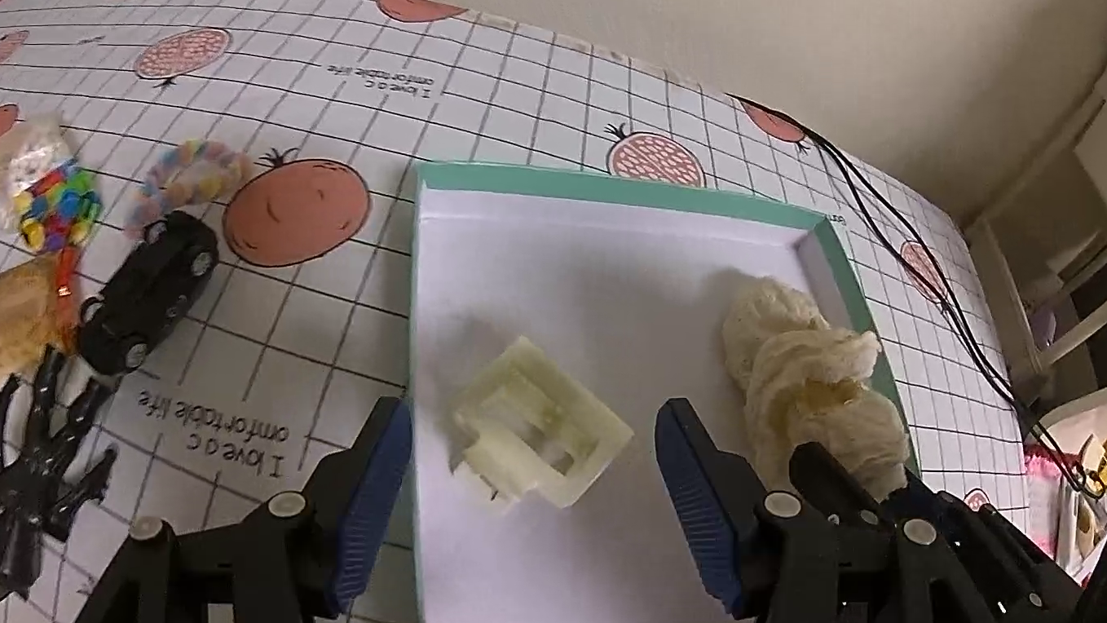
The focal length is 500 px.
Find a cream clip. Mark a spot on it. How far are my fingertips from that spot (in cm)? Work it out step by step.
Where the fingertips would meet: at (529, 411), depth ≈ 13.1 cm
Cream clip: at (539, 431), depth ≈ 15.9 cm
Forward = object depth - fingertip depth = 15.9 - 13.1 = 2.8 cm
Right of the fingertips ≈ 0.3 cm
Down from the fingertips ≈ 1.5 cm
Straight-line distance = sqrt(forward^2 + right^2 + down^2) = sqrt(2.8^2 + 0.3^2 + 1.5^2) = 3.2 cm
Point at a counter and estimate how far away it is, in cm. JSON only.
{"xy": [337, 372], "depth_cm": 18.0}
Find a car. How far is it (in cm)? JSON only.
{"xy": [150, 290], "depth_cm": 14.9}
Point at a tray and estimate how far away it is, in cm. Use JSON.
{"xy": [614, 188], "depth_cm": 23.1}
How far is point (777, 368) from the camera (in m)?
0.19
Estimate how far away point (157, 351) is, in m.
0.16
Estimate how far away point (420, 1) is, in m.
0.33
